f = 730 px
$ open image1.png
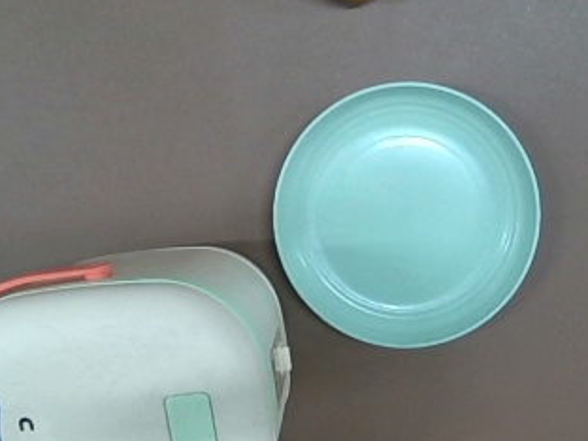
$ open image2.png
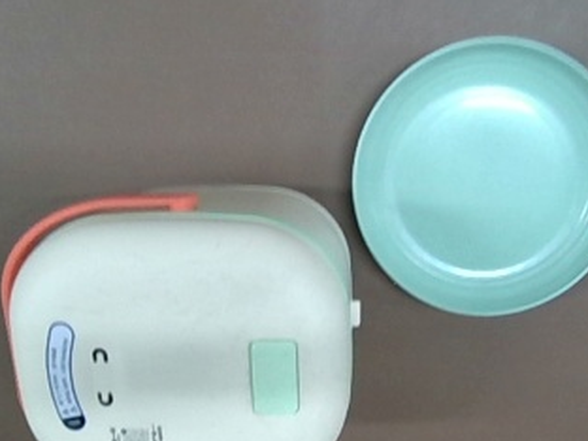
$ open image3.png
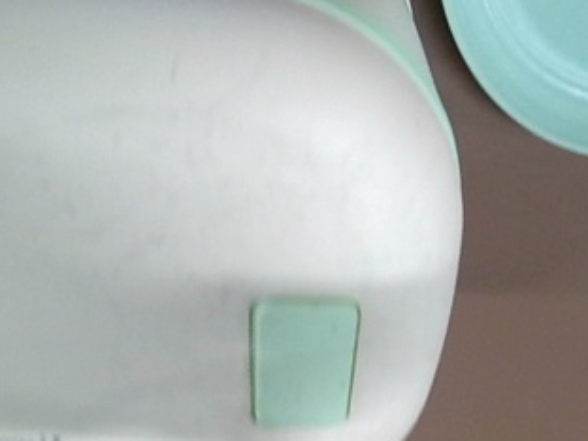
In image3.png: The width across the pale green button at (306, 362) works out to 2.6 cm.
